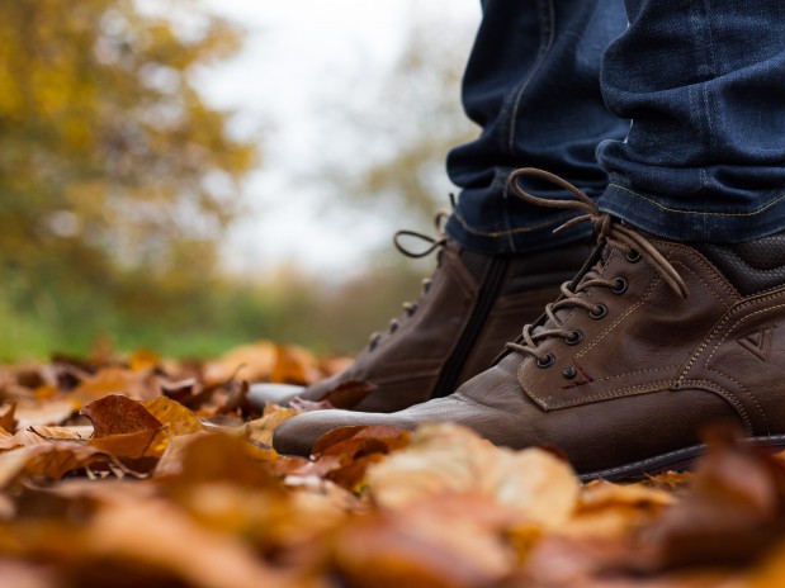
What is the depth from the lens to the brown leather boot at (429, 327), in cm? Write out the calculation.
Edge pixels: (250, 398), (590, 243)
Actual span across the line of sight ~ 22.2 cm
Apparent span = sqrt((590 - 250)**2 + (398 - 243)**2) = 374 px
Focal length ~ 1520 px
Depth = focal length * actual span / apparent span = 1520 * 22.2 / 374 = 90.2 cm
